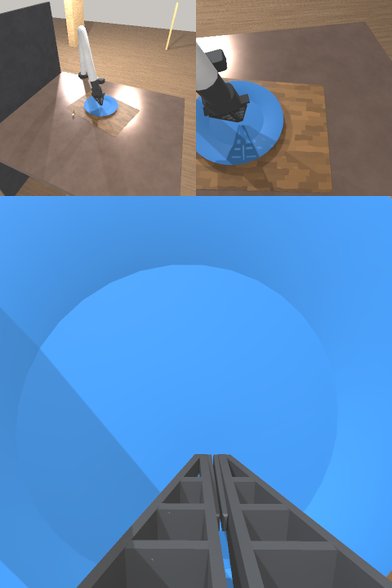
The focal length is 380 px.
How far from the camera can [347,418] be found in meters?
0.159

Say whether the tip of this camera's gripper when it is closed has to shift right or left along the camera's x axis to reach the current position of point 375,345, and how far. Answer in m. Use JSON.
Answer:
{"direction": "right", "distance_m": 0.063}

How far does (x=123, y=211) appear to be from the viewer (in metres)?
0.118

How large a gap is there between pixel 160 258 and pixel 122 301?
1.9cm

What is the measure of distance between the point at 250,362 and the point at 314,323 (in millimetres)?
29

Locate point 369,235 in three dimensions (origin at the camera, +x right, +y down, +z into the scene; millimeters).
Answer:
(61, -55, 137)

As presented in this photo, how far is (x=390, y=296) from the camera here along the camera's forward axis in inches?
5.69

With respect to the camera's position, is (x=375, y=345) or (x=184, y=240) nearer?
(x=184, y=240)

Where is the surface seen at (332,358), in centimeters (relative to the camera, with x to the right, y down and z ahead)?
(5.3, -1.3, 15.2)

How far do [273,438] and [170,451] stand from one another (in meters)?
0.042

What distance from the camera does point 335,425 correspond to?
0.160m

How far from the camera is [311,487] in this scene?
16.3cm

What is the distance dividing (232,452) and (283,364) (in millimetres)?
40

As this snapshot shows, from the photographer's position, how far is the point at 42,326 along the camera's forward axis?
124mm

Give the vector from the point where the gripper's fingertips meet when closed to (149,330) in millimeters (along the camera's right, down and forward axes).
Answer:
(-22, -47, -7)

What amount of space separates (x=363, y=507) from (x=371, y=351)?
0.066 m

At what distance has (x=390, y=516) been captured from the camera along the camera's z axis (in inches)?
6.51

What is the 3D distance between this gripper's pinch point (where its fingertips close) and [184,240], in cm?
7.8

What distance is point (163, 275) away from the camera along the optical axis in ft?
0.430

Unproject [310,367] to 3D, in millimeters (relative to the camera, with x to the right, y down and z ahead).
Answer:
(45, -9, 151)

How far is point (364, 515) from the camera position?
16.4 cm
